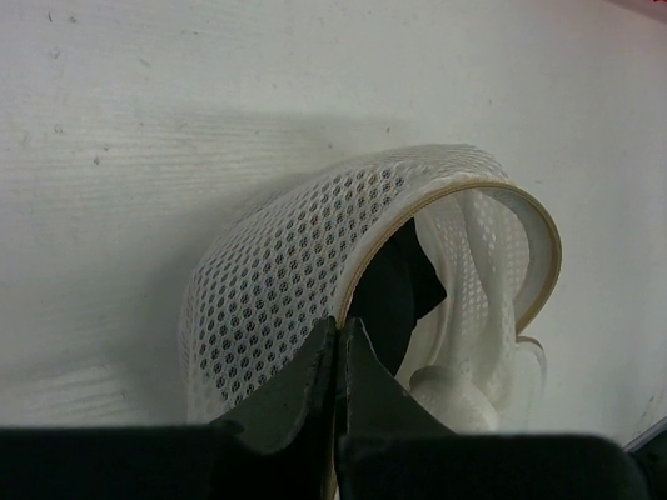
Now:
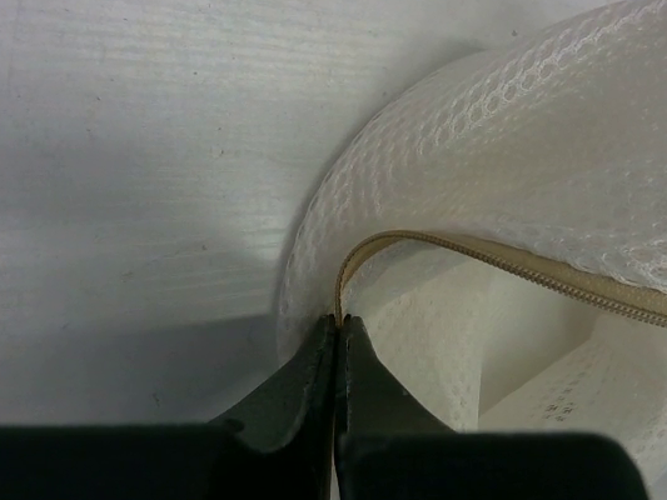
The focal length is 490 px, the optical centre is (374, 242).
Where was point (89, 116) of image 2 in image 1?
[73, 229]
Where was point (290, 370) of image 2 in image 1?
on the gripper
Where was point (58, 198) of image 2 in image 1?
[57, 276]
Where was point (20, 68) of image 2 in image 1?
[36, 209]
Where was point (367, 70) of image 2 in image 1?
[235, 182]
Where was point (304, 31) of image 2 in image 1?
[193, 166]
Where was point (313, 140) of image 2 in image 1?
[206, 226]
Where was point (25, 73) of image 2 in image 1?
[38, 211]
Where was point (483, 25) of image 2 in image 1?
[308, 145]
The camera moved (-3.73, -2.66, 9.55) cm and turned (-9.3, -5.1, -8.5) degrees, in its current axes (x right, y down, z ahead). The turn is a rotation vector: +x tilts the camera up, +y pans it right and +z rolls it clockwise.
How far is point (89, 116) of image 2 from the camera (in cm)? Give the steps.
Same point in image 1: (73, 229)
Lens distortion: small
With the camera's turn undone = (73, 229) rotated by (9.3, 5.1, 8.5) degrees = (134, 111)
Shift in x = 134 − 89 = 45 px
Pixels from centre = 134 − 374 = -240 px
Depth = (focal length × move right − pixels from centre × move ahead) / shift = (490 × (-3.73) − (-240) × 9.55) / 45 = (-1827.7 − (-2292)) / 45 = 464.3 / 45 = 10.3 cm
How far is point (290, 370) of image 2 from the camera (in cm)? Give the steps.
Same point in image 1: it moves with the camera, so can't triangulate
Depth ≈ 10.2 cm
